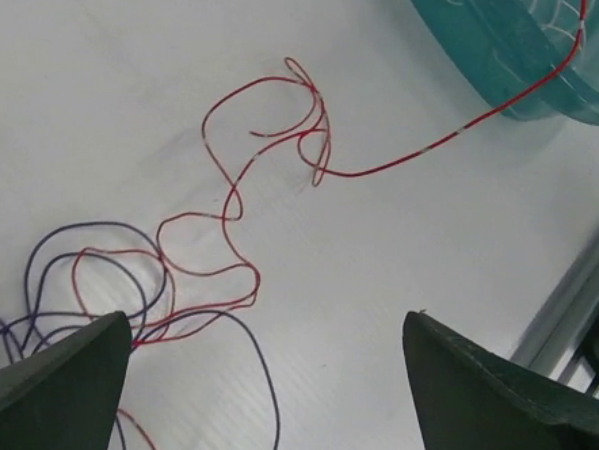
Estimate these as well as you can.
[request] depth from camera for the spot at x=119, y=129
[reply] 29.8 cm
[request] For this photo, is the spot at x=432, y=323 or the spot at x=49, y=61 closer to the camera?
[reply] the spot at x=432, y=323
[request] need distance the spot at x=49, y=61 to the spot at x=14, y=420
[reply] 25.5 cm
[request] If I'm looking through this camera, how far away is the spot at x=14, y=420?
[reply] 8.0 cm
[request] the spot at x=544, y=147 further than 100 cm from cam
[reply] no
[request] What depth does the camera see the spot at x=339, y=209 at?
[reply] 35.6 cm
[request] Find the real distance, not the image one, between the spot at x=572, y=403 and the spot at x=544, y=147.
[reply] 42.6 cm
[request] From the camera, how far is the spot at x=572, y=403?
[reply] 8.5 cm
